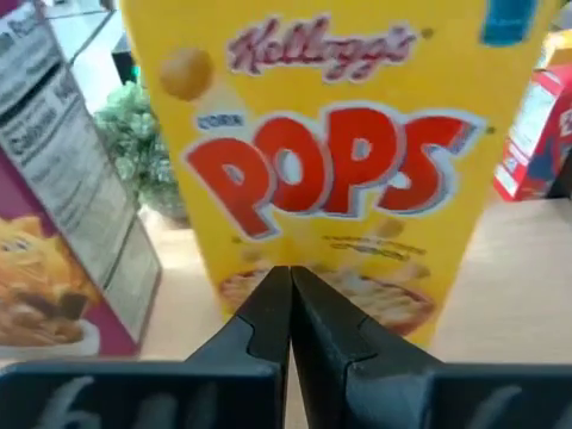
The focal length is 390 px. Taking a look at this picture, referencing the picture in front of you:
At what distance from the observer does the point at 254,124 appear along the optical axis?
0.08 metres

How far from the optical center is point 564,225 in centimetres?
17.3

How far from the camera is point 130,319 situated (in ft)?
0.44

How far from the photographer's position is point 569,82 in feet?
0.99

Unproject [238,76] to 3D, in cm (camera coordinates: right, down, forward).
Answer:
(-0.9, -2.6, 7.2)

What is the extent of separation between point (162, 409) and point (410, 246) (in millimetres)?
78

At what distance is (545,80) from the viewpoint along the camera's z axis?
31.7cm

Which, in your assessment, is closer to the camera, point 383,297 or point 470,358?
point 383,297

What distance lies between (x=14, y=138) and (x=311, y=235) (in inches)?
2.86

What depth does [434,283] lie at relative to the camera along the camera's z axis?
0.356 ft

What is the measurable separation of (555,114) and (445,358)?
26.8 centimetres

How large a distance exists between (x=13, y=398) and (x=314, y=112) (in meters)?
0.07

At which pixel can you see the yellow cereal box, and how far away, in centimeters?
[333, 179], 8.7 centimeters

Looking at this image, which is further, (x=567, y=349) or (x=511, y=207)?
(x=511, y=207)

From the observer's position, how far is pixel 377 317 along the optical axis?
0.396ft

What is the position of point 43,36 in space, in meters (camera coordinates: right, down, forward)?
(-0.062, -0.046, 0.094)

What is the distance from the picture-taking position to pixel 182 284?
0.536 ft
